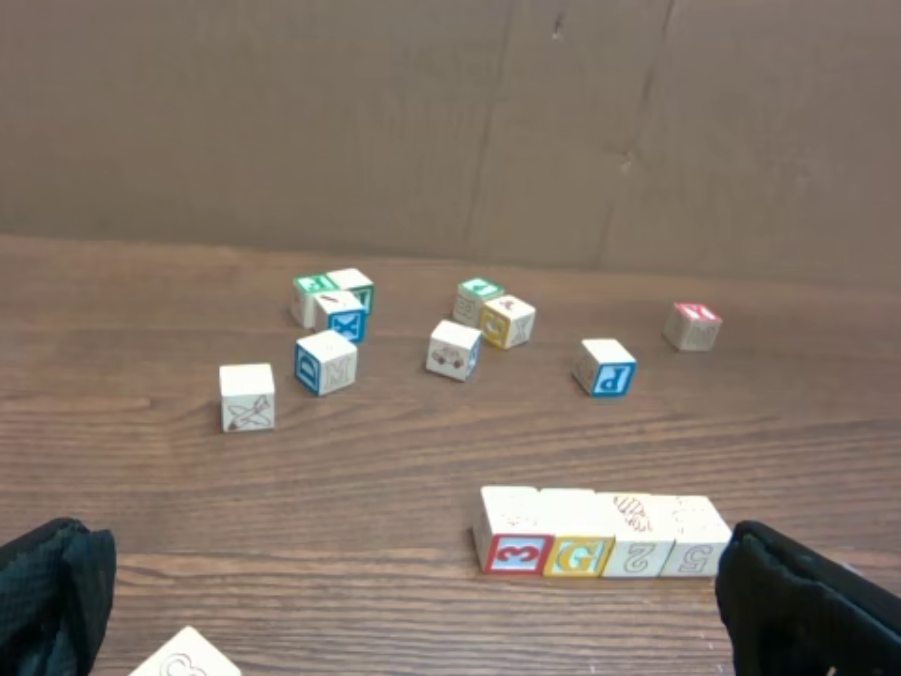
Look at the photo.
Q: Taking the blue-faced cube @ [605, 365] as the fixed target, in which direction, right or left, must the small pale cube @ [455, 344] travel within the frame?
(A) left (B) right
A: B
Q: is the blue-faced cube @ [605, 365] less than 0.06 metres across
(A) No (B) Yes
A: B
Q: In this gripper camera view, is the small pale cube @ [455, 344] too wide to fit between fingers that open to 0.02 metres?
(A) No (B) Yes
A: B
